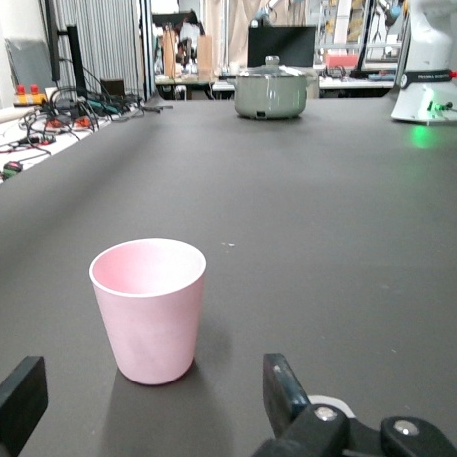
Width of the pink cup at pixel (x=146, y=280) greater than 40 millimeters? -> yes
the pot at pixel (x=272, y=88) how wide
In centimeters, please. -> I'd estimate 23.4 centimeters.
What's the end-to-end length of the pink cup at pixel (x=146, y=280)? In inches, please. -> Roughly 4.0 inches.
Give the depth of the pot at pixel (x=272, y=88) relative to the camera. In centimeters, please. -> I'd say 124.5 centimeters.
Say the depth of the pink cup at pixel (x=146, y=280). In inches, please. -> Approximately 11.7 inches.
